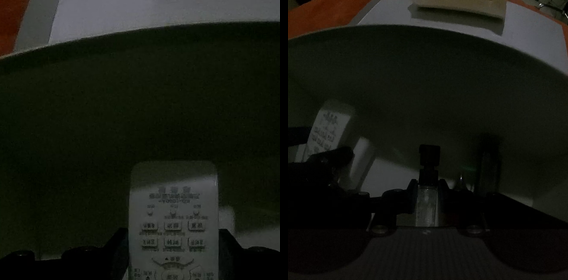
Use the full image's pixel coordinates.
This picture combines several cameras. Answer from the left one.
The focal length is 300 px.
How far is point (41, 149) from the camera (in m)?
0.159
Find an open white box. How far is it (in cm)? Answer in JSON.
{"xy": [137, 96], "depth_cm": 13.3}
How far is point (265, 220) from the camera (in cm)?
18.0
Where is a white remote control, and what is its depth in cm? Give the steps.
Position in the image: (173, 204)
Endpoints: (128, 239), (218, 239)
Span in pixels = 218 - 128 = 90 px
Actual span ≈ 3.8 cm
Depth = focal length × actual span / span in pixels = 300 × 3.8 / 90 = 12.7 cm
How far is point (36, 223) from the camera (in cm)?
18.0
